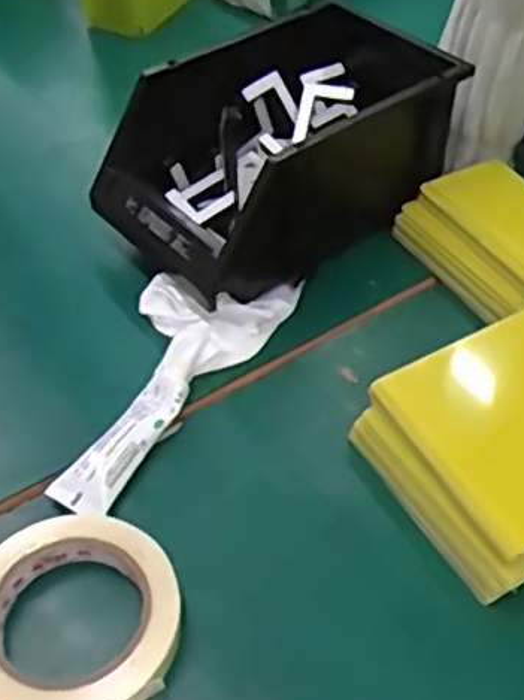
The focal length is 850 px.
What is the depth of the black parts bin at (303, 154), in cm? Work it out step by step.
Edge pixels: (97, 215), (471, 67)
True size: about 31.6 cm
Size in pixels = sqrt((471 - 97)^2 + (215 - 67)^2) = 402 px
Depth = focal length * true size / size in pixels = 850 * 31.6 / 402 = 66.8 cm
